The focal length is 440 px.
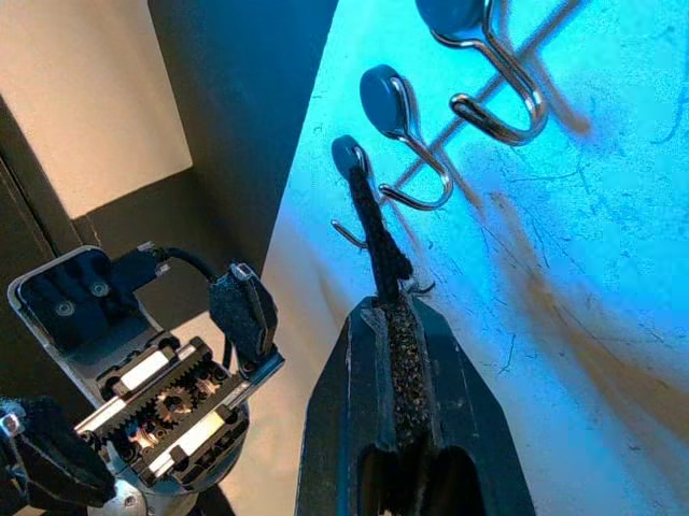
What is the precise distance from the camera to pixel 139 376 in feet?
0.607

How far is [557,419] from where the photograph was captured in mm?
132

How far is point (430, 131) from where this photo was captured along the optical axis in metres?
0.122

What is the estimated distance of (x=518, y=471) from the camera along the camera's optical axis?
0.208 ft

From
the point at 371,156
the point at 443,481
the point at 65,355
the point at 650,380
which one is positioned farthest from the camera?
the point at 65,355

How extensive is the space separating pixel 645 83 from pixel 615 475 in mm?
105

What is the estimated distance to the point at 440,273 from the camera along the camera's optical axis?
15.2cm

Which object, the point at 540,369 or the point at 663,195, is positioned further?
the point at 540,369

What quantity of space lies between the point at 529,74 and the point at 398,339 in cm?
6.0

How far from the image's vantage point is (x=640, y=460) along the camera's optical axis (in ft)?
0.363

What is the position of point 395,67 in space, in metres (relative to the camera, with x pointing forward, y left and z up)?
(0.122, -0.014, 0.052)

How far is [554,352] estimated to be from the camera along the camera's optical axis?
120 mm

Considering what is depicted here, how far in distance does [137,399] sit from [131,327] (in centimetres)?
5.5

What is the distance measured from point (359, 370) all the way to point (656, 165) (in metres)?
0.065

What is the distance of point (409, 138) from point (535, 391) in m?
0.088

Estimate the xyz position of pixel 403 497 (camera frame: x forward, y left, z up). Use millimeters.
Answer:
(68, -9, -39)

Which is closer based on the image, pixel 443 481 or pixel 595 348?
pixel 443 481

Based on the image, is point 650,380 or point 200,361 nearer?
point 650,380

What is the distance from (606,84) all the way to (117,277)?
0.729ft

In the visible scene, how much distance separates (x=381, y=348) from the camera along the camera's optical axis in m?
0.084

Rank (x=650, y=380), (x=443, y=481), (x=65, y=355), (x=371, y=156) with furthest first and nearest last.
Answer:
(x=65, y=355), (x=371, y=156), (x=650, y=380), (x=443, y=481)

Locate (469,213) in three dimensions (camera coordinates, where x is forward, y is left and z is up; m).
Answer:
(0.125, -0.036, 0.011)

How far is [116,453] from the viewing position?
6.75 inches
